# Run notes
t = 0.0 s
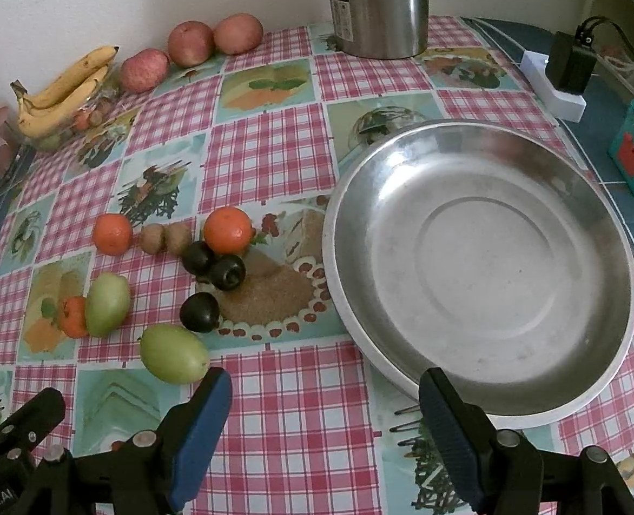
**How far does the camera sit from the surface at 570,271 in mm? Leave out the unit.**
198

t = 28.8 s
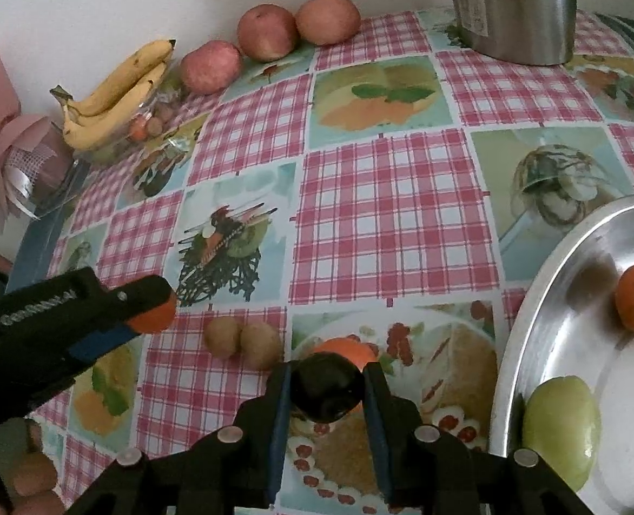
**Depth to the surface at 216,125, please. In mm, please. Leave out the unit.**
323

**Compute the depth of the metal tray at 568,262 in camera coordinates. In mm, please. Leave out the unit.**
119

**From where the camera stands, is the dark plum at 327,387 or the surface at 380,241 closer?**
dark plum at 327,387

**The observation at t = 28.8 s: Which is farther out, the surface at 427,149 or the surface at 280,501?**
surface at 427,149

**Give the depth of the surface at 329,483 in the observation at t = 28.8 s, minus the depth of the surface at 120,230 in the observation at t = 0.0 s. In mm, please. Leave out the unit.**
-112

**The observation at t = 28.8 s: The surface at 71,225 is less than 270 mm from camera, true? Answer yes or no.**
No.

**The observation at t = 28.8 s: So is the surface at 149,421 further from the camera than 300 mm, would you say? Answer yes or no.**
No.

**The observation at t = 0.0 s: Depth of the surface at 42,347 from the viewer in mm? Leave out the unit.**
240

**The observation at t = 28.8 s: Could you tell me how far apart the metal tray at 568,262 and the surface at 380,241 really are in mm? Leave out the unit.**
107

